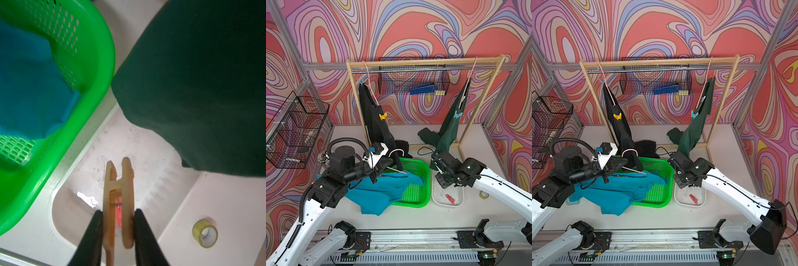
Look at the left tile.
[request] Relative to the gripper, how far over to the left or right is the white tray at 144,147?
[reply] 4.3 cm to the right or so.
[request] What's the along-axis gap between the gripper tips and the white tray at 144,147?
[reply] 17.1 cm from the fingertips.
